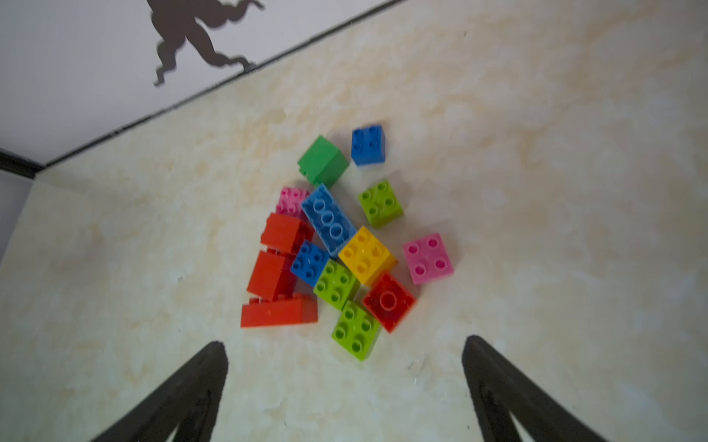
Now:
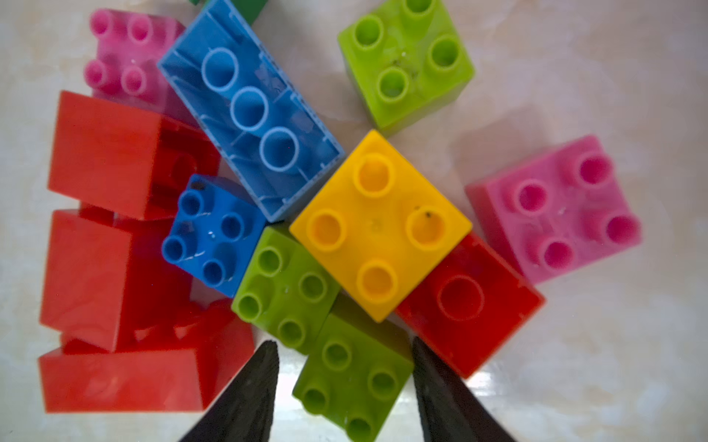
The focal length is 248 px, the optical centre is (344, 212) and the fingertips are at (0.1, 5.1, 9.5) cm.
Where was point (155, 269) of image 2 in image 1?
[287, 274]
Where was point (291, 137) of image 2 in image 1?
[340, 227]
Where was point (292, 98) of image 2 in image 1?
[341, 214]
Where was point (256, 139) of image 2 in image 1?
[328, 228]
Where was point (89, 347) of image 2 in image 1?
[262, 300]
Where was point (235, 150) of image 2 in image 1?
[321, 231]
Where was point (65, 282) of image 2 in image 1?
[258, 275]
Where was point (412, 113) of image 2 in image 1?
[380, 220]
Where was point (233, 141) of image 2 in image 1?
[321, 228]
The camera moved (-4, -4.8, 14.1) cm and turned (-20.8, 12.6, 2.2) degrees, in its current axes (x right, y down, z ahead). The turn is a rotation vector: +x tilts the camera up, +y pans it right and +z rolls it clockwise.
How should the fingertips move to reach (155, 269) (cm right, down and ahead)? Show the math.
Match in image 1: (287, 274)
Lens distortion: small, but non-square pixels can throw off triangulation
Depth by eye ≈ 9.3 cm
Right of the camera = (x - centre x) × depth / focal length = (155 - 344) × 9.3 / 248 = -7.1 cm
Down from the camera = (y - centre y) × depth / focal length = (269 - 212) × 9.3 / 248 = 2.1 cm
From the fingertips = (right, down, depth) - fingertips = (-7.1, 2.1, 9.3) - (0.1, 5.1, 9.5) = (-7.2, -3.0, -0.2) cm
Would closing now pinch that exact spot? no
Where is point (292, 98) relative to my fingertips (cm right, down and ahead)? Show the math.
Match in image 1: (341, 214)
Lens distortion: small, but non-square pixels can throw off triangulation
Depth by eye ≈ 7.9 cm
Right of the camera ≈ -1.7 cm
Down from the camera ≈ -3.4 cm
From the fingertips = (right, down, depth) - fingertips = (-1.7, -3.4, 7.9) - (0.1, 5.1, 9.5) = (-1.8, -8.5, -1.6) cm
Would closing now pinch that exact spot? no
